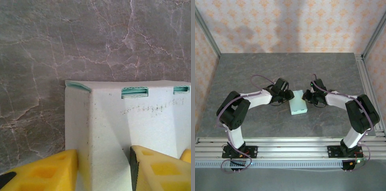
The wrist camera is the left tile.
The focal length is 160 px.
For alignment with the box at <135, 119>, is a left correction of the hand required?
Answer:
no
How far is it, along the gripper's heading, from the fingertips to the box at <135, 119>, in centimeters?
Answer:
approximately 0.7 centimeters
